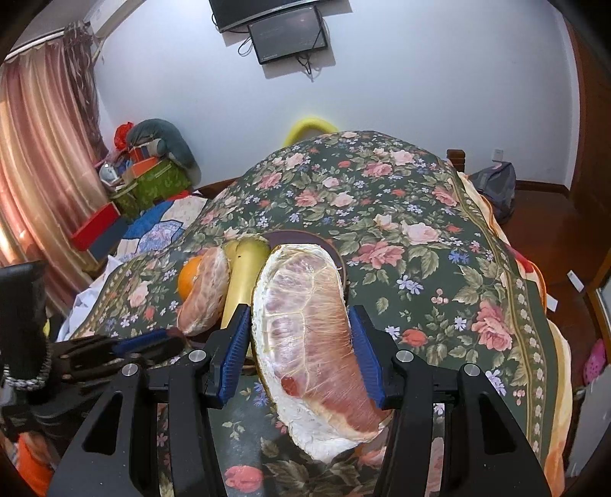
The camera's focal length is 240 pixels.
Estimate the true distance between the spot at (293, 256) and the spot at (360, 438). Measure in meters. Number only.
0.10
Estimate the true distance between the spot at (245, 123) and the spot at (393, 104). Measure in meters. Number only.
0.91
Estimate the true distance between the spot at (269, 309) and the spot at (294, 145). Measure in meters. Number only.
0.58
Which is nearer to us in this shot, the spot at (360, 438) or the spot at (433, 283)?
spot at (360, 438)
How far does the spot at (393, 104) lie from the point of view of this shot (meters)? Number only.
1.07
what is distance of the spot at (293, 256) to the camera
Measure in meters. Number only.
0.13
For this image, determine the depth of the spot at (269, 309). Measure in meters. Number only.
0.11
